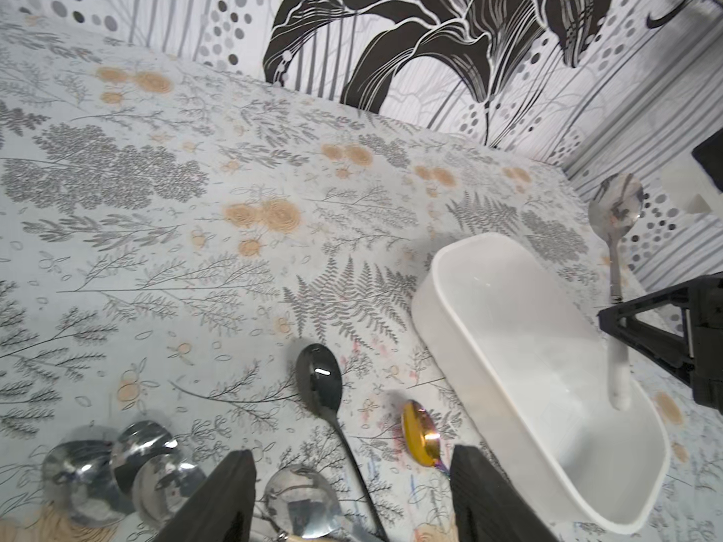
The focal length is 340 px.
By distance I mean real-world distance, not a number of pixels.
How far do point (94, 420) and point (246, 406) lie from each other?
0.302 ft

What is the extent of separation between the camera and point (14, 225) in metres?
0.242

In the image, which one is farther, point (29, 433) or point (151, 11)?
point (151, 11)

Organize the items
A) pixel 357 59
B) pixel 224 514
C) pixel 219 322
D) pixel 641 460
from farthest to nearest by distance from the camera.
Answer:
pixel 357 59, pixel 641 460, pixel 219 322, pixel 224 514

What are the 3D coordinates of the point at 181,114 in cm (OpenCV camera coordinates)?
(-20.3, -16.5, 37.1)

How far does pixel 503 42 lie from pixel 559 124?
0.768 feet

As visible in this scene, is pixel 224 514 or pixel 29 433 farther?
pixel 29 433

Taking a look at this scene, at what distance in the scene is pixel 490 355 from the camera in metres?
0.364

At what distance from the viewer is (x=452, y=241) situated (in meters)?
0.452

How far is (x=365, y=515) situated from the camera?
240mm

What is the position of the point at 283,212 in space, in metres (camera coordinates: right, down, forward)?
(-0.084, -0.059, 0.357)

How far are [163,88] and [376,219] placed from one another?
28.7cm

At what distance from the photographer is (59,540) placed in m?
0.173

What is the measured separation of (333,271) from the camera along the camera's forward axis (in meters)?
0.343

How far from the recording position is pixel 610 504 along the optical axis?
0.911 ft

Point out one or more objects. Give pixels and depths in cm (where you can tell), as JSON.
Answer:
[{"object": "black spoon", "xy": [319, 379], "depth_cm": 25.4}, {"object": "silver spoon", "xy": [615, 208]}, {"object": "gold spoon", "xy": [421, 433], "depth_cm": 26.9}, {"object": "storage box", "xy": [511, 333], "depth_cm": 39.6}]

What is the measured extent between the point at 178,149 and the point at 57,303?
0.183 metres

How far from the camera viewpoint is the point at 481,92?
586 millimetres
